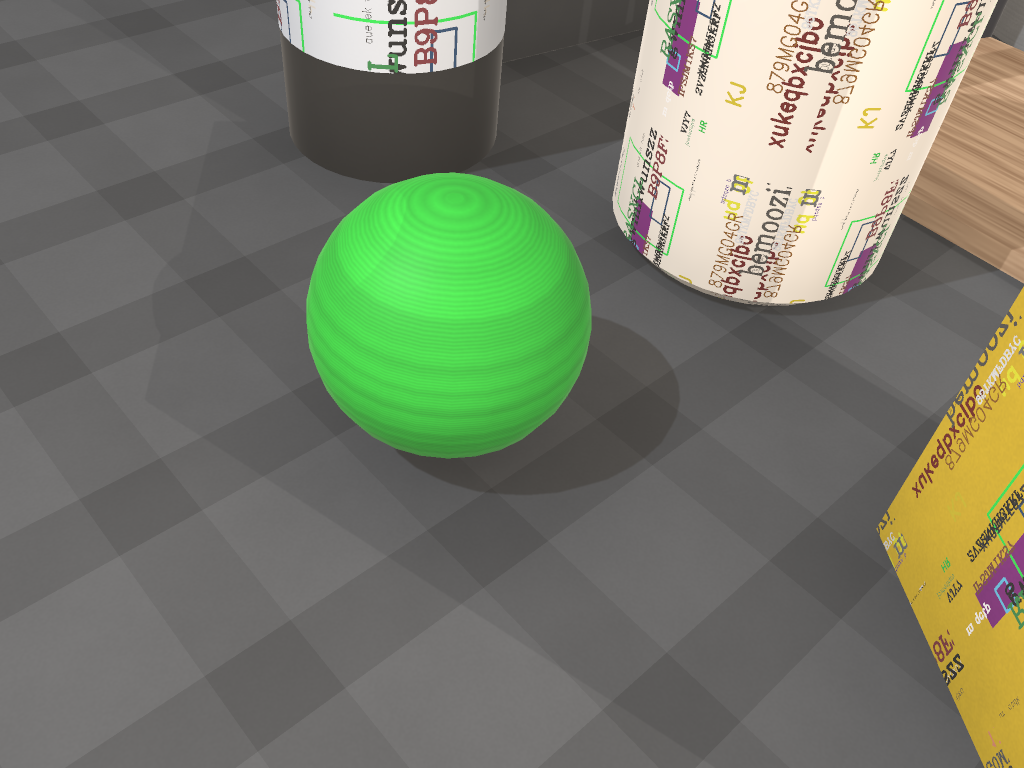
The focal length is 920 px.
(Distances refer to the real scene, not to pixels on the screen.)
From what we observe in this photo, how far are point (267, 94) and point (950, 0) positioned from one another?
23.8 cm

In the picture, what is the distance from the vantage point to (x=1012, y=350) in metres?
0.175

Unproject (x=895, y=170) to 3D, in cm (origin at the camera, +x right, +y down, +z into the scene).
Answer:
(10.4, -5.8, 25.1)

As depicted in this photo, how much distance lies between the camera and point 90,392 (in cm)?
23.7

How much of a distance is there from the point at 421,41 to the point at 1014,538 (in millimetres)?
211

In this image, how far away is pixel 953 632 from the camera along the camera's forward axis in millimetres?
195

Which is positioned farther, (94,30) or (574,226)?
(94,30)

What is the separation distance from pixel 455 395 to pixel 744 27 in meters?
0.118

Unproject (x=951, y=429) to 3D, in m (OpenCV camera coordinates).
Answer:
(0.093, 0.010, 0.195)

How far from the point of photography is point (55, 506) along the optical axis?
212mm

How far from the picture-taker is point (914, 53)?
0.223 metres

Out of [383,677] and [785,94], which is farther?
[785,94]

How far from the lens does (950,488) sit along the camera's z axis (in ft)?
0.641

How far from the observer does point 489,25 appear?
295mm

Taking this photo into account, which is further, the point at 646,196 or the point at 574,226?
the point at 574,226

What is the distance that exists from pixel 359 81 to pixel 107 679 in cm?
18.9

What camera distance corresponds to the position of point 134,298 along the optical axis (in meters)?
0.264
